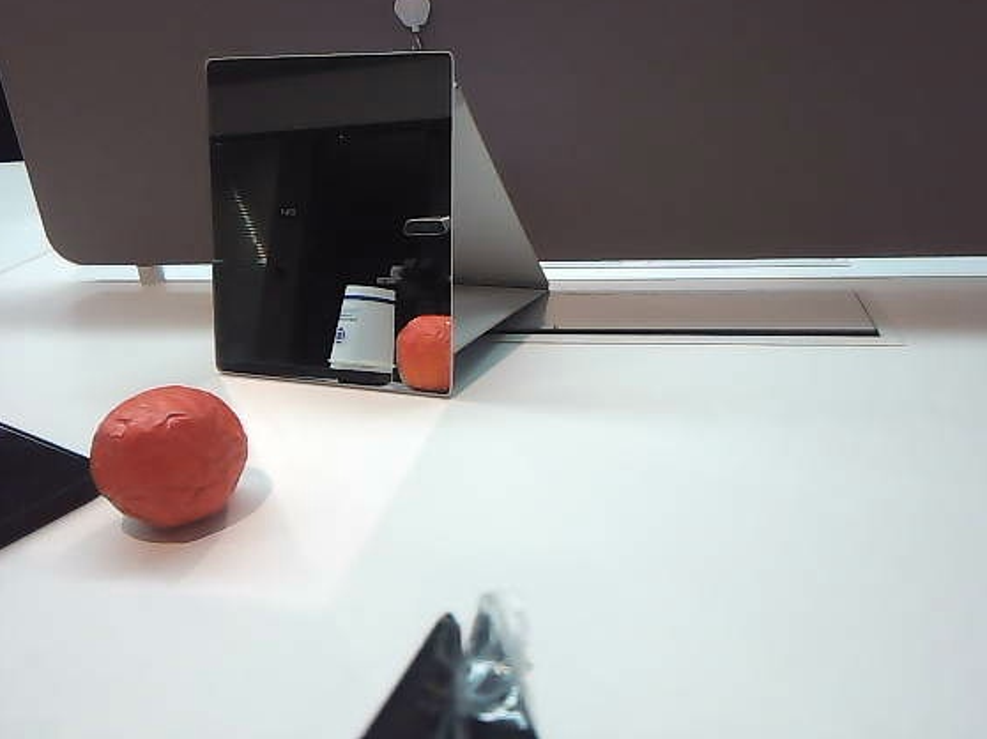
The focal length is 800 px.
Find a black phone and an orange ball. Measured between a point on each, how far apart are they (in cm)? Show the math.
Black phone: at (25, 481), depth ≈ 46.1 cm
Orange ball: at (170, 448), depth ≈ 40.4 cm
Gap in the image plane ≈ 11.3 cm
Depth gap = 46.1 - 40.4 = 5.7 cm
Total distance = √(gap in the image plane² + depth gap²) = √(11.3² + 5.7²) = 12.7 cm
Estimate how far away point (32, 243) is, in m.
1.002
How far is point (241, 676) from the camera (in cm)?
33.3
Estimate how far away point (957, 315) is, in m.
0.639
